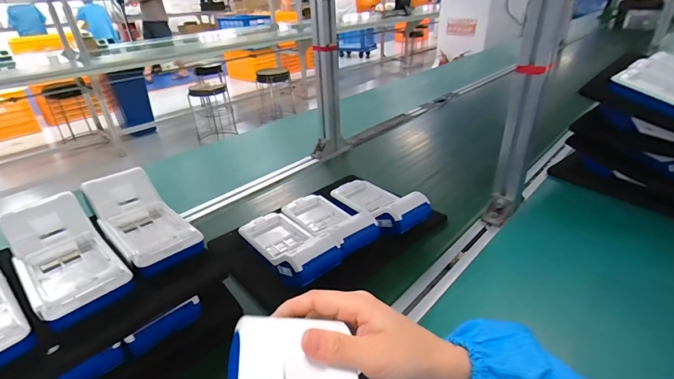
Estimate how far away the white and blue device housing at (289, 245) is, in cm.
55.3
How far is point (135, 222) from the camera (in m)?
0.411
